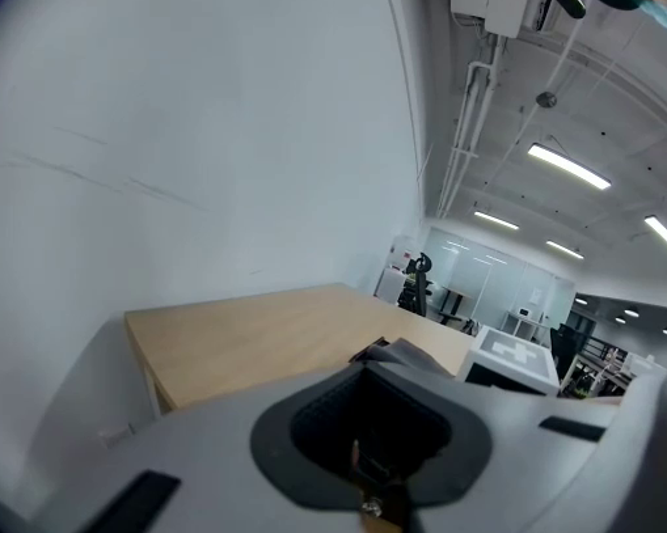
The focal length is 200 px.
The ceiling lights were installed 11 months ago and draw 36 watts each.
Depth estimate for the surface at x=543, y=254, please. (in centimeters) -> 302.1 centimetres
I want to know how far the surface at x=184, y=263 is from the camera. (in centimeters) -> 37.1 centimetres
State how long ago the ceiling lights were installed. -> The ceiling lights were installed 11 months ago.
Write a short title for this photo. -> Tilted View of a Bright Workspace
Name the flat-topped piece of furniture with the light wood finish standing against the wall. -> A table
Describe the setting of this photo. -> It is an indoor office or workshop space with white walls and glass partitions.
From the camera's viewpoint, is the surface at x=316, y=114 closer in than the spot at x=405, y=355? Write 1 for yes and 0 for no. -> 0
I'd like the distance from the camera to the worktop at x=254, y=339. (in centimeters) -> 36.5 centimetres
